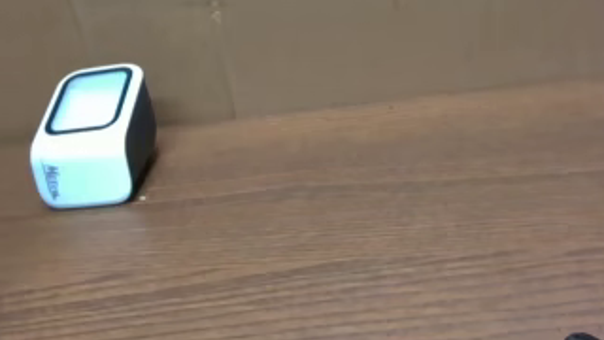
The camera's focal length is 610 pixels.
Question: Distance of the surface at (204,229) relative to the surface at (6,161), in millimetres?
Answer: 310 millimetres.

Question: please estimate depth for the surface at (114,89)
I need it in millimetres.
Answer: 546 millimetres.

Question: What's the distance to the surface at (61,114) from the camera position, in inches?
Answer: 21.1 inches.

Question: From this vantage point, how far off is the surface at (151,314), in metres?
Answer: 0.394 metres.

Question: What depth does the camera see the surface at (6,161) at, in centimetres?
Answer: 65.0 centimetres.

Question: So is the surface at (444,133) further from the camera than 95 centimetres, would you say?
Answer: No.

